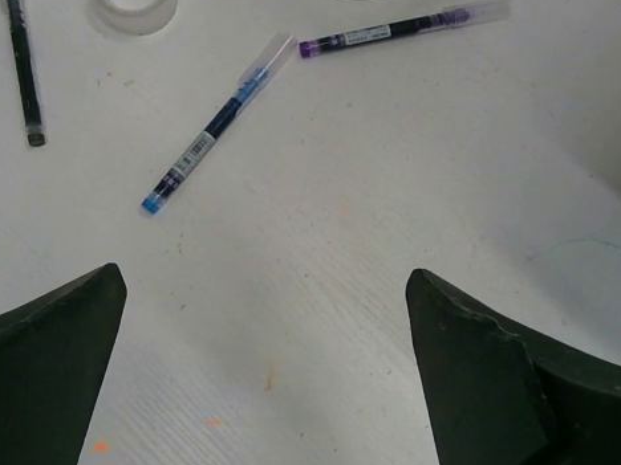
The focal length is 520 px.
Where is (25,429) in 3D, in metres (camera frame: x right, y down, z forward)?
(-0.052, 0.036, 0.093)

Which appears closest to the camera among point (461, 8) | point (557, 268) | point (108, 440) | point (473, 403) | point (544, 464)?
point (544, 464)

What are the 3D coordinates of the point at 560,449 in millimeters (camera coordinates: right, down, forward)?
(33, 29, 71)

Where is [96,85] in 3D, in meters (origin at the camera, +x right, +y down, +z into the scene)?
(-0.134, -0.092, 0.317)

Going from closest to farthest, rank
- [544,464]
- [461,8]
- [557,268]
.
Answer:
[544,464], [557,268], [461,8]

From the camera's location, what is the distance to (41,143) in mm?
304

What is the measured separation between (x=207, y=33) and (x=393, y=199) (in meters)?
0.159

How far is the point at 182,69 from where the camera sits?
0.323m

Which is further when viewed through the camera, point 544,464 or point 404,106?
point 404,106

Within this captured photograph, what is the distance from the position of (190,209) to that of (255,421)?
125mm

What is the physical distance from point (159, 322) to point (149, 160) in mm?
97

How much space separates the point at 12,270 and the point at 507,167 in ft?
0.986

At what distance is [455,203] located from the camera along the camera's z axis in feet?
1.038

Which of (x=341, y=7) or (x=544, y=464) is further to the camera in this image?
(x=341, y=7)

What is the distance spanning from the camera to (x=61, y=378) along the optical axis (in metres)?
0.108

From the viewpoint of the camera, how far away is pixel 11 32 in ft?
1.029

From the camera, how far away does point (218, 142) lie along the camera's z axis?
1.032ft

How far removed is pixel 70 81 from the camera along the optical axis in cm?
31.7

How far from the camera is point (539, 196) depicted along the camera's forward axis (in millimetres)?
321

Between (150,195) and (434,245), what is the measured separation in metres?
0.169

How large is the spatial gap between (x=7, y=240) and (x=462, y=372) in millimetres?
279

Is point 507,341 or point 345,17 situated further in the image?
point 345,17

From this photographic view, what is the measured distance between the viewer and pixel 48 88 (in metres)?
0.315
